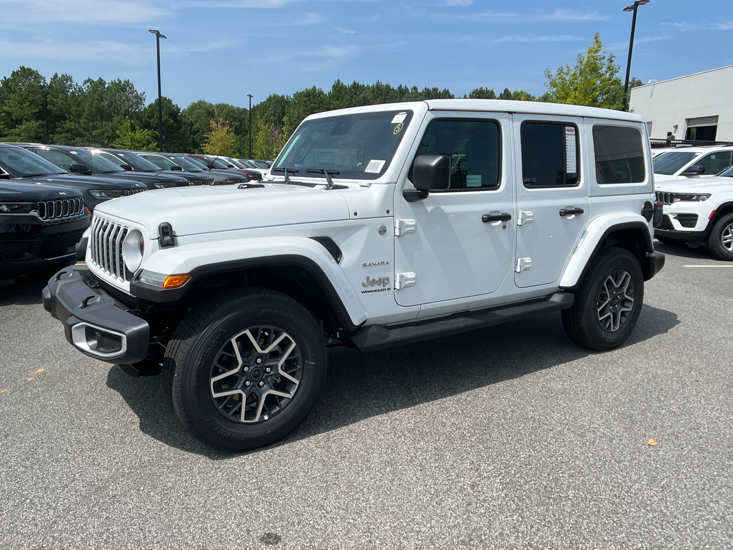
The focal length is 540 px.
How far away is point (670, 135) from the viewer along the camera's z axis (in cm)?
1934

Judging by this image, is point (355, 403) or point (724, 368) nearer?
point (355, 403)

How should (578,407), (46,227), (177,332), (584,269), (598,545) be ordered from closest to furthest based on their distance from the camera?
(598,545) < (177,332) < (578,407) < (584,269) < (46,227)

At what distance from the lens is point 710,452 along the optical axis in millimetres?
3135

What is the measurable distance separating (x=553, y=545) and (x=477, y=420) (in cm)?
115

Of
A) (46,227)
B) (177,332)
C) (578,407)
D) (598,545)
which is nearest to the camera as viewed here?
(598,545)

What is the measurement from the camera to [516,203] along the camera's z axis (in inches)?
156

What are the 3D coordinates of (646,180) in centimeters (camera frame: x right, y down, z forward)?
(253, -85, 491)

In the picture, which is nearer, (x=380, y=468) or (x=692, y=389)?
(x=380, y=468)

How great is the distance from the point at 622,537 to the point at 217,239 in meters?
2.37

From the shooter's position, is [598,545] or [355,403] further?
[355,403]

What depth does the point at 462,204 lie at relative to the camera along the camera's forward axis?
144 inches

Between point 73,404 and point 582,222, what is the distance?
13.0 ft

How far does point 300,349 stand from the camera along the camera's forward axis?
3121 mm

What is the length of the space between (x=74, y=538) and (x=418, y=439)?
5.93 ft

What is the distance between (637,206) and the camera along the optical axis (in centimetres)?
481

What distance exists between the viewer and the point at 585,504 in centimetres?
263

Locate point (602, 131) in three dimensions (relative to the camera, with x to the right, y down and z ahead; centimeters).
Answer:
(196, -119, 453)

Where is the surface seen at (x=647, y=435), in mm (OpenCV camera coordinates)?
(1710, 977, 3307)

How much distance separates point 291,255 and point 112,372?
209cm

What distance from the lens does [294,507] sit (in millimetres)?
2600

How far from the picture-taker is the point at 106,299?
3.03 m

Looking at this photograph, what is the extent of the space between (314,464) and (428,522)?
2.44 feet
